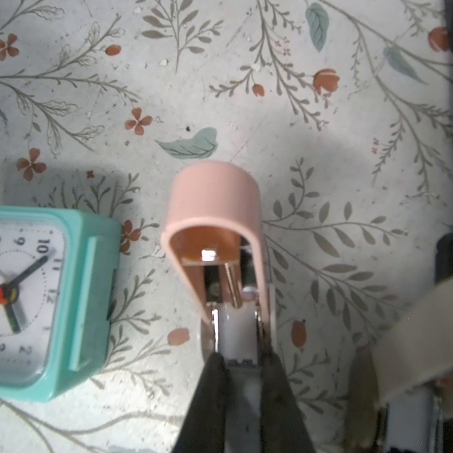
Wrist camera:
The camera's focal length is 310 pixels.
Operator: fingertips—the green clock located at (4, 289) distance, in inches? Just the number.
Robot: 3.4
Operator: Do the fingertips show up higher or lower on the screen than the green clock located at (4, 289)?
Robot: lower
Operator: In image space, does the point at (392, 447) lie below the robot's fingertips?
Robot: yes
